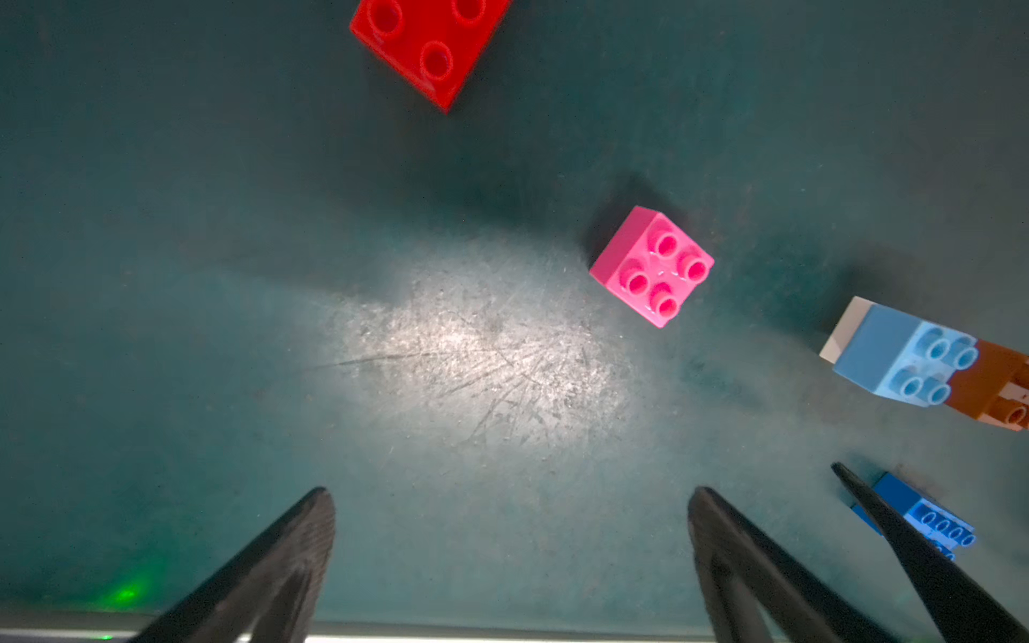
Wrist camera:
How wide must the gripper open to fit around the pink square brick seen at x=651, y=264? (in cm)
4 cm
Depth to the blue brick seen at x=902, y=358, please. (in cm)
15 cm
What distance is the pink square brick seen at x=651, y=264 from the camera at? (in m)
0.13 m
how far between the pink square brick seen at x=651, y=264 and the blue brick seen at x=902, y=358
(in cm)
12 cm
